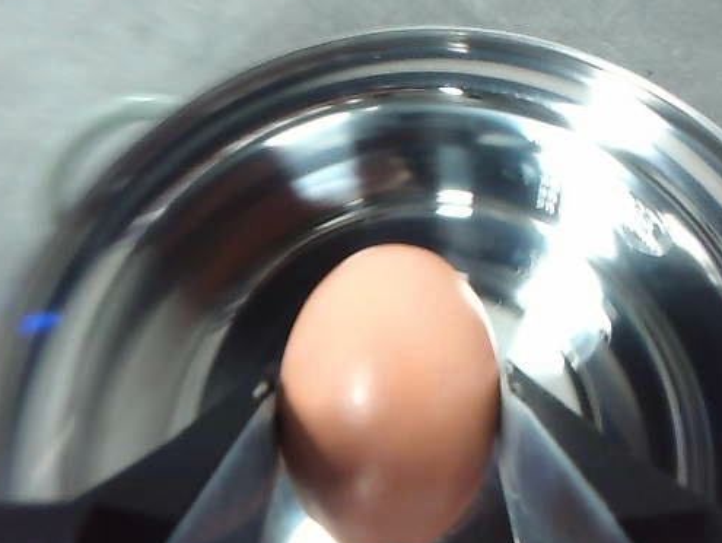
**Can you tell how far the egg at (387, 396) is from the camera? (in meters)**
0.106 meters.

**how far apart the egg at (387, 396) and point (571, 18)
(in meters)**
0.332 meters.

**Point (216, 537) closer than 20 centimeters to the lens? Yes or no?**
Yes.

